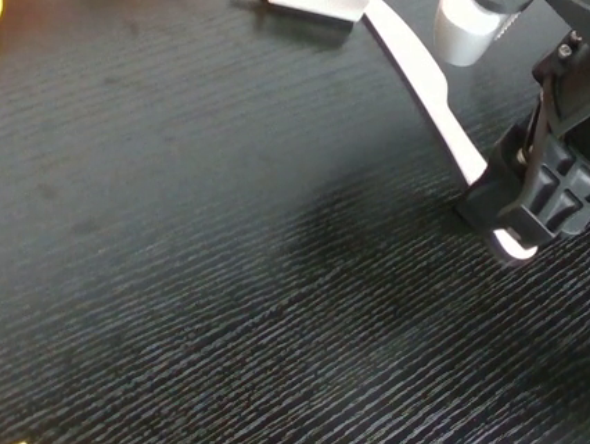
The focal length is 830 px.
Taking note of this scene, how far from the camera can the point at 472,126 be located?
474 millimetres

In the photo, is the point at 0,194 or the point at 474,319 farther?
the point at 474,319

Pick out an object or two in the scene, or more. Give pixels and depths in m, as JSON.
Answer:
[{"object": "pale knife", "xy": [420, 88], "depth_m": 0.469}]

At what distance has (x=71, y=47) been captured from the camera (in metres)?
0.409

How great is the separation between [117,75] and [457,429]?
234mm

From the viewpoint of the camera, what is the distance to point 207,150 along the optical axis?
1.341 ft

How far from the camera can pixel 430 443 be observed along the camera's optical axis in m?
0.381

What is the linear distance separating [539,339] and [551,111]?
131 mm

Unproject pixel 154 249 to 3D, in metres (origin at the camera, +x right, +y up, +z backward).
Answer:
(-0.063, -0.012, -0.377)

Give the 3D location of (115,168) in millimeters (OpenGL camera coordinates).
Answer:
(-82, 24, -388)

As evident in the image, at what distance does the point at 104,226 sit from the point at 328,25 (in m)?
0.180

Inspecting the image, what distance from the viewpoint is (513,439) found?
1.301ft

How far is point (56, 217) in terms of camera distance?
36.9 centimetres

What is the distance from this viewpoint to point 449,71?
0.487m

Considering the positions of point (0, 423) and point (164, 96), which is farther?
point (164, 96)

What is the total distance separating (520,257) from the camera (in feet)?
1.456

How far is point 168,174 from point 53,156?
0.051m
